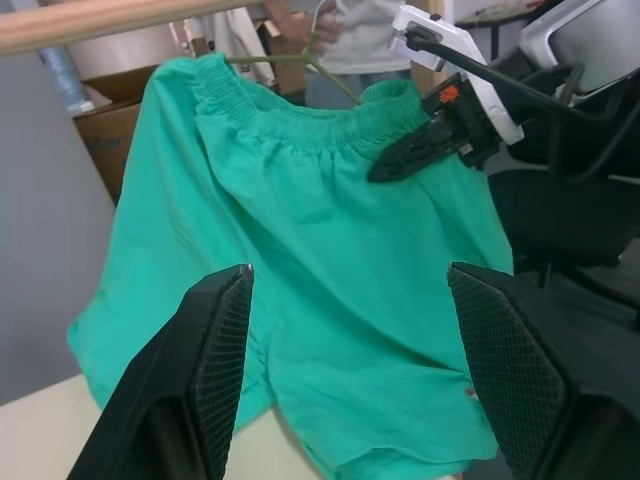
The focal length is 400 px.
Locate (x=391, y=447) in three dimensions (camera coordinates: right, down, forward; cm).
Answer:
(5.1, 14.5, 27.5)

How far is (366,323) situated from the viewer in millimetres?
346

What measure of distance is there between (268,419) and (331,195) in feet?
0.629

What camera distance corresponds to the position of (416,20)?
0.256 metres

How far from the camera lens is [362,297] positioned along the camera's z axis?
1.146 feet

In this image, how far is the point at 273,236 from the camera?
0.342 m

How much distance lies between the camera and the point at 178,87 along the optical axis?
324 mm

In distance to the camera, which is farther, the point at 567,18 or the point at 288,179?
the point at 288,179

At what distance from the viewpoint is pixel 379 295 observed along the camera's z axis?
350mm

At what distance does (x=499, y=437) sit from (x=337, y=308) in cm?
27.2

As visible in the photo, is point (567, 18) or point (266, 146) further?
point (266, 146)

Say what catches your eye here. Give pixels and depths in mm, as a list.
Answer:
- short length (330,230): 346 mm

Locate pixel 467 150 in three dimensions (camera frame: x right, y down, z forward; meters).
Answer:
(0.108, -0.067, 0.286)

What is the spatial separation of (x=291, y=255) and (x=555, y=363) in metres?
0.290

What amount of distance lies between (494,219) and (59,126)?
0.904m

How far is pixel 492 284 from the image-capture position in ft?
0.272

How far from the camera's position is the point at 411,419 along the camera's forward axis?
0.295 metres

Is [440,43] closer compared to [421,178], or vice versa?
[440,43]
